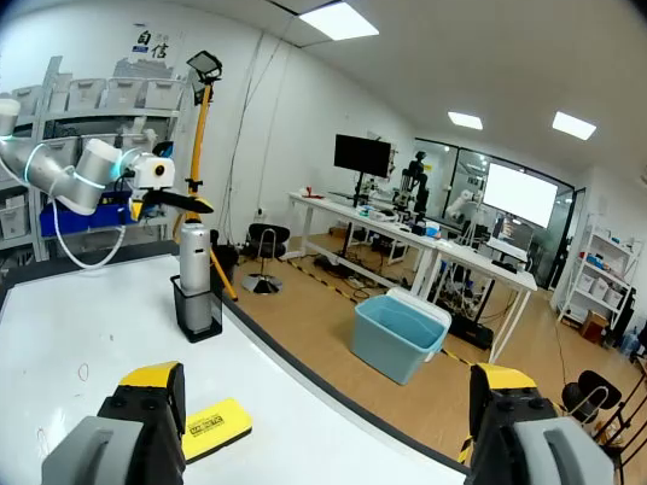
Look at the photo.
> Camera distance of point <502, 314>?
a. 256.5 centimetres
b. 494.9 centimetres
a
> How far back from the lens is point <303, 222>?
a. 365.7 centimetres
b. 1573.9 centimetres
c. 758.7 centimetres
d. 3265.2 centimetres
a
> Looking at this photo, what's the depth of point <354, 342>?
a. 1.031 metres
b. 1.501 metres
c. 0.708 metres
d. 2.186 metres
b
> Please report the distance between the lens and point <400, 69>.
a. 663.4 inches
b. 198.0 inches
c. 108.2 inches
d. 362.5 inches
c
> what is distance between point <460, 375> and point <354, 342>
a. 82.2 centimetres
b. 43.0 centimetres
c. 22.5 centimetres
a
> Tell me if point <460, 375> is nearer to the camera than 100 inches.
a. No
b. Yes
b
